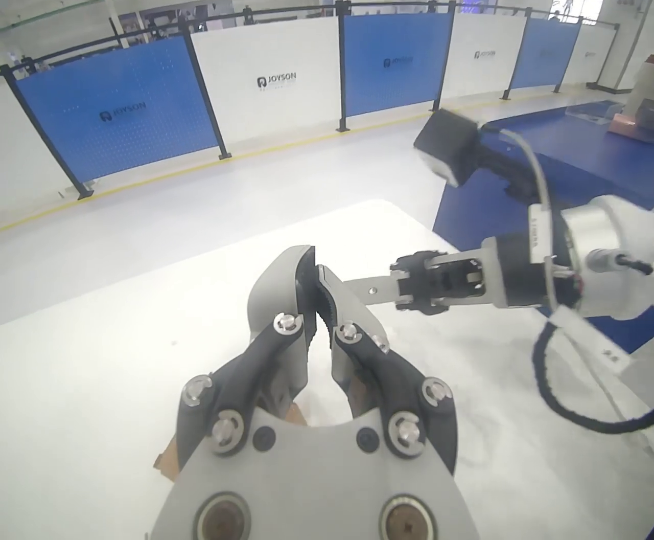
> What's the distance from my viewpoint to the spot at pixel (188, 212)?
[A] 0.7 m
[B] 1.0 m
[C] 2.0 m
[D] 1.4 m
C
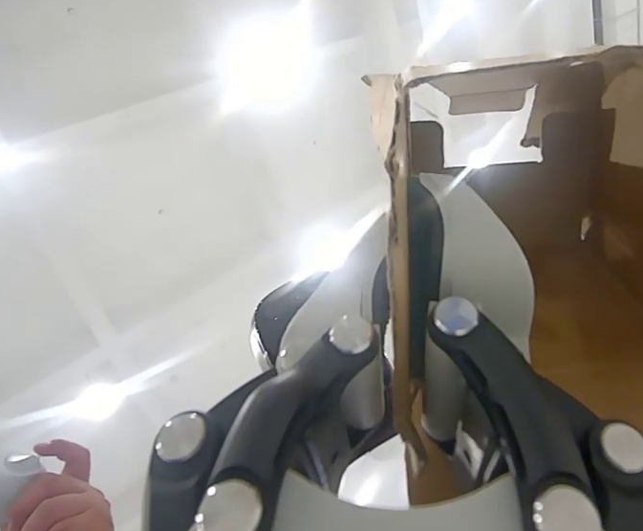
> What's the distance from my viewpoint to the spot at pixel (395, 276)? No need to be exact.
0.1 m
